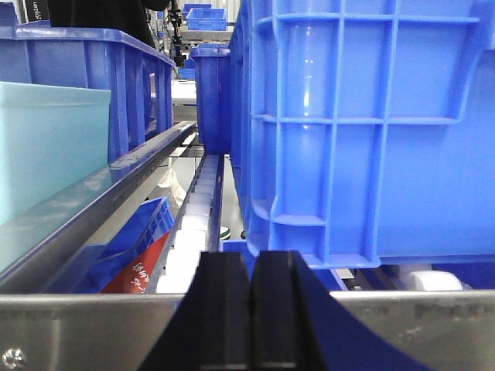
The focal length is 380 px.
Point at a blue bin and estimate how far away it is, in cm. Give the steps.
Position in the image: (212, 57)
Edges: (210, 44), (211, 153)
Span in the image = √((211 − 210)² + (153 − 44)²) = 109 px
Real span ≈ 18.0 cm
Depth = focal length × real span / span in the image = 380 × 18.0 / 109 = 62.8 cm
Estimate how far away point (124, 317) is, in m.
0.18
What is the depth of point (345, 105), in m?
0.21
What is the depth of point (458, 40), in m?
0.21
